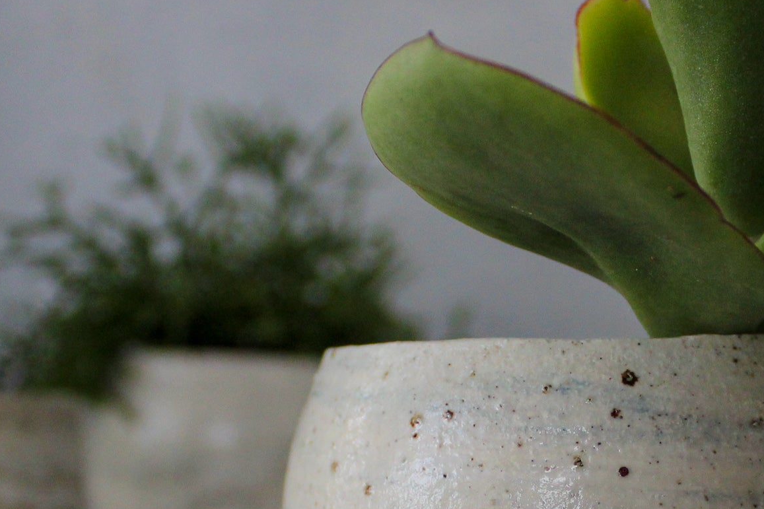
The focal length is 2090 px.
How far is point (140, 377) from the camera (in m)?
0.64
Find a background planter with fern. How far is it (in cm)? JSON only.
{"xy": [203, 340], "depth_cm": 65.9}
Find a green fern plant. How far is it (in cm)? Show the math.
Pixel: (208, 250)
Opposite edges: (18, 262), (383, 230)
Span in pixels = √((383 − 18)² + (262 − 230)²) = 366 px
True span ≈ 11.4 cm
Depth = focal length × true span / span in pixels = 2090 × 11.4 / 366 = 65.1 cm
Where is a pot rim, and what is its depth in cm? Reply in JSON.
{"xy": [587, 342], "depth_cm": 28.8}
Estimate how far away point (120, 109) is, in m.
0.84
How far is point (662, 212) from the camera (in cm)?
27.2
